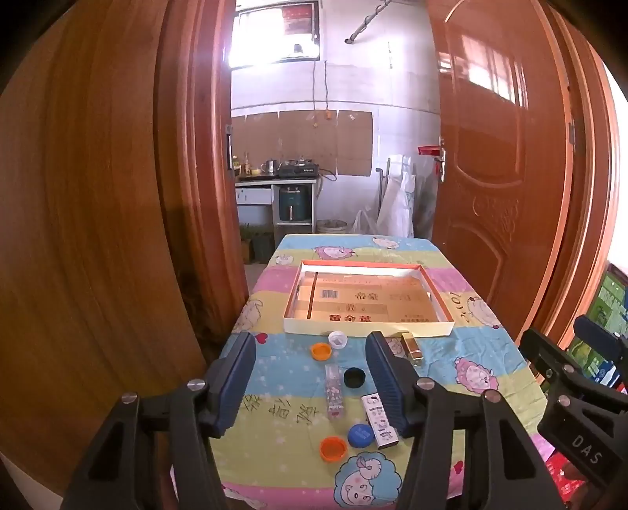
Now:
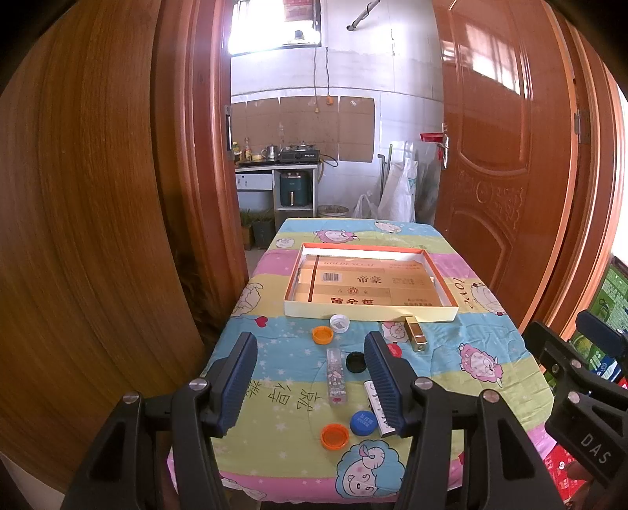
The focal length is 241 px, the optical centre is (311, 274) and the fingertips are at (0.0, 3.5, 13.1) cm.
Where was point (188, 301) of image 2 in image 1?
[190, 318]
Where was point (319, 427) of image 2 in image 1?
[318, 440]
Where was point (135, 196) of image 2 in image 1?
[139, 219]
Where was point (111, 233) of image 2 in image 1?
[117, 257]
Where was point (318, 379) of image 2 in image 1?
[317, 395]
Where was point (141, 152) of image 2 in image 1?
[145, 171]
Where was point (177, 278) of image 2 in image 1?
[179, 294]
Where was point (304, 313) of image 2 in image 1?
[303, 330]
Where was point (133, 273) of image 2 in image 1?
[134, 293]
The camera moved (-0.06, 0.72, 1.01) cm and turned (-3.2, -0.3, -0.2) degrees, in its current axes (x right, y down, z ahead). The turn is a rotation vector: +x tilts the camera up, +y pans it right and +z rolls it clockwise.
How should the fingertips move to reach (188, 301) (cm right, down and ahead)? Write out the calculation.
In image 1: (190, 318)
Lens distortion: too large to triangulate
Depth by eye ≈ 30.6 cm
Right of the camera ≈ -17.4 cm
Down from the camera ≈ 3.9 cm
From the fingertips = (right, down, depth) - fingertips = (-17.4, 3.9, 30.6) - (0.0, 3.5, 13.1) = (-17.4, 0.4, 17.5) cm
Would closing now pinch that exact spot? no
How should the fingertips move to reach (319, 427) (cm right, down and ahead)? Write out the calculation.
In image 1: (318, 440)
Lens distortion: too large to triangulate
Depth by eye ≈ 23.1 cm
Right of the camera ≈ 0.9 cm
Down from the camera ≈ 17.1 cm
From the fingertips = (right, down, depth) - fingertips = (0.9, 17.1, 23.1) - (0.0, 3.5, 13.1) = (0.9, 13.6, 10.0) cm
Would closing now pinch that exact spot? no
